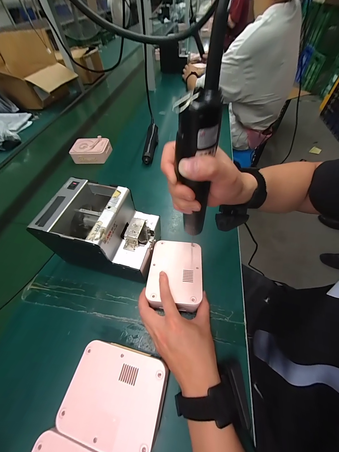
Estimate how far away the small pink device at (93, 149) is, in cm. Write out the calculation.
Edges: (69, 151), (112, 150)
Real size parallel to the image plane ≈ 15.7 cm
Size in pixels = √((112 - 69)² + (151 - 150)²) = 43 px
Focal length ≈ 170 px
Depth = focal length × real size / size in pixels = 170 × 15.7 / 43 = 62.1 cm
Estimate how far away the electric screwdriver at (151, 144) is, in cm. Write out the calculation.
Edges: (155, 124), (146, 165)
Real size parallel to the image plane ≈ 15.3 cm
Size in pixels = √((155 - 146)² + (165 - 124)²) = 42 px
Depth = focal length × real size / size in pixels = 170 × 15.3 / 42 = 61.9 cm
